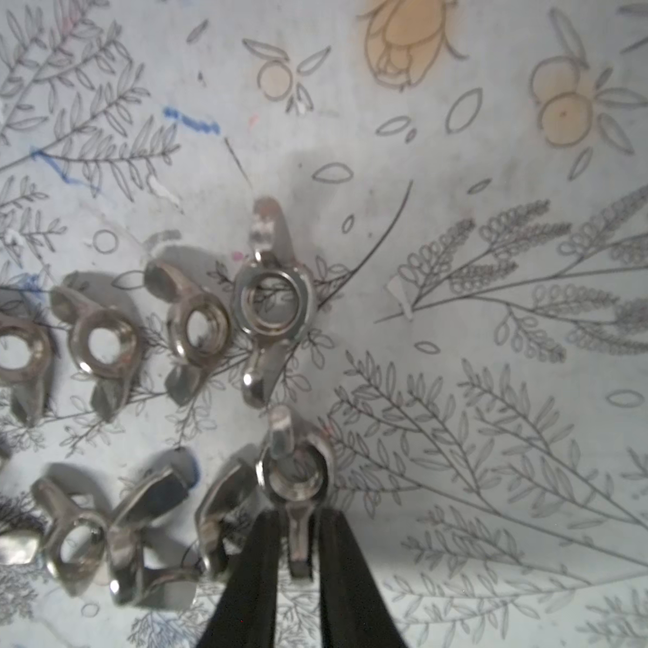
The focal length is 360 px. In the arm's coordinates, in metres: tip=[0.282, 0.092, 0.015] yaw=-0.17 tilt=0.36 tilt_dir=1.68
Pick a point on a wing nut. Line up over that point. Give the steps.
Wing nut: at (296, 477)
Where the gripper would land: (300, 531)
Offset right in the picture ≈ -0.001 m
Offset up in the picture ≈ 0.013 m
Picture right, in the arm's axes = (cos(yaw), sin(yaw)) = (cos(-0.17), sin(-0.17)) = (0.986, -0.169)
Picture up, in the arm's axes = (-sin(yaw), cos(yaw)) = (0.169, 0.986)
Move = offset right · picture right + offset up · picture up = -0.001 · (0.986, -0.169) + 0.013 · (0.169, 0.986) = (0.001, 0.013) m
Goal = tip + move = (0.282, 0.092) + (0.001, 0.013) = (0.283, 0.105) m
Distance to move = √(0.001² + 0.013²) = 0.013 m
Lined up before moving (within 0.02 m)? 0.013 < 0.02, so yes
